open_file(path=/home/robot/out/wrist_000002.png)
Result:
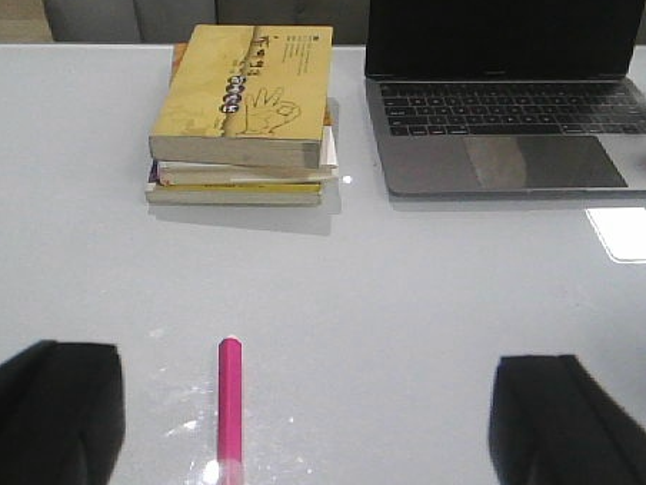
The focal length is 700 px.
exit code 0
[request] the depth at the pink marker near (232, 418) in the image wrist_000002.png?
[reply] 0.446 meters.
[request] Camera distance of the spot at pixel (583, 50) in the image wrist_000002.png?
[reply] 0.784 meters.
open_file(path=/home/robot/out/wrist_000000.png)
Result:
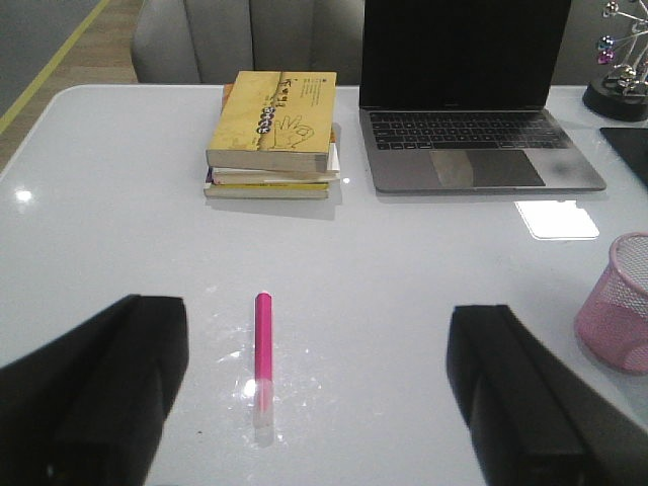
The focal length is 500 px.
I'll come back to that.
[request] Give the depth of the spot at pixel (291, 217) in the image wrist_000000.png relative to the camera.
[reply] 0.595 meters.
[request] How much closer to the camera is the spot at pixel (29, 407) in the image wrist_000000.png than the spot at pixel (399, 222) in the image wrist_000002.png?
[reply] 0.544 meters.
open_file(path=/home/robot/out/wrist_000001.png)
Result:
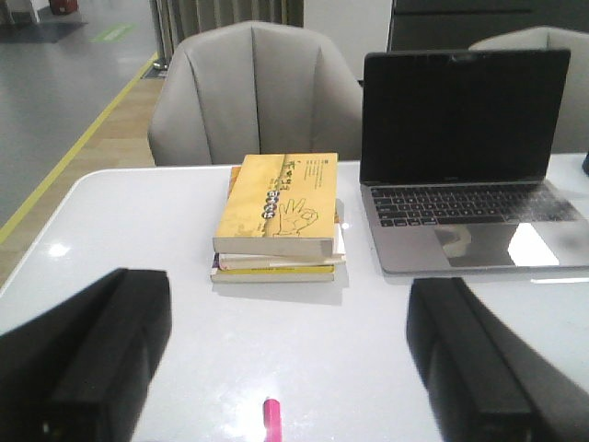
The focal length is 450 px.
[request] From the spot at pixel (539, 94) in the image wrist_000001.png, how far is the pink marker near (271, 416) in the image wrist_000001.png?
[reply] 0.590 meters.
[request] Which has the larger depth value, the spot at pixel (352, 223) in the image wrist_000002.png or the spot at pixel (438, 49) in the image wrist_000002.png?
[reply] The spot at pixel (438, 49) in the image wrist_000002.png.
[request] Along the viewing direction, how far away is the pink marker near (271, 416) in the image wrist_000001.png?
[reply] 0.404 meters.
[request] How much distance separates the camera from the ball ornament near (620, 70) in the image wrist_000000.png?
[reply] 0.816 meters.
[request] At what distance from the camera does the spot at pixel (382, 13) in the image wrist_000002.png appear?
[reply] 0.742 meters.
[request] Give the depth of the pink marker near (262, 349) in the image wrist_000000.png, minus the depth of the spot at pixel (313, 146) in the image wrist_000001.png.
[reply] -0.631 meters.
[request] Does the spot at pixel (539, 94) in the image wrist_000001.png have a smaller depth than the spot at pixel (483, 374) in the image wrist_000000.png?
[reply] No.
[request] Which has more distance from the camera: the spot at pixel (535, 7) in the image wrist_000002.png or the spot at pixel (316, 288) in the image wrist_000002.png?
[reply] The spot at pixel (535, 7) in the image wrist_000002.png.
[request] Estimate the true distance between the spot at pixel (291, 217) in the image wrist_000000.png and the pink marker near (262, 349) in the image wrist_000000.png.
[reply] 0.192 meters.
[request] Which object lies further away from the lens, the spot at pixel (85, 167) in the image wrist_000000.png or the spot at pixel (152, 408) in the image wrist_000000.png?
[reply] The spot at pixel (85, 167) in the image wrist_000000.png.
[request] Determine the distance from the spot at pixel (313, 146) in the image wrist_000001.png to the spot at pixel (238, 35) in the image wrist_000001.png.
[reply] 0.300 meters.
